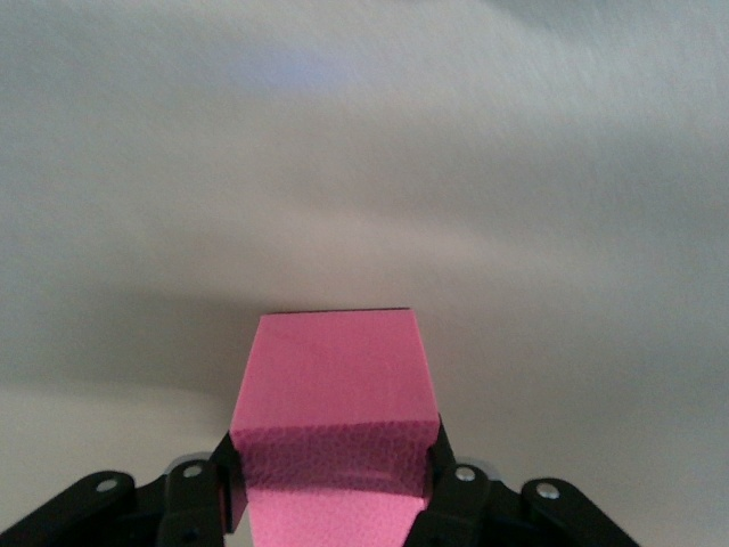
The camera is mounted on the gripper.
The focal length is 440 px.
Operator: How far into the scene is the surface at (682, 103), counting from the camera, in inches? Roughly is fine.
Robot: 6 inches
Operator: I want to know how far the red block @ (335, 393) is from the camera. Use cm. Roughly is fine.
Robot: 13 centimeters
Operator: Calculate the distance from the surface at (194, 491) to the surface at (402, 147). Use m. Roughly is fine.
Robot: 0.11 meters
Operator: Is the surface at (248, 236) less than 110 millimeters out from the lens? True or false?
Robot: false
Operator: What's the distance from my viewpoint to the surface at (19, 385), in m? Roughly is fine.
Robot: 0.18 meters
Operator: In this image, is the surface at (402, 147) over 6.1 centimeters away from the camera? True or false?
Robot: true
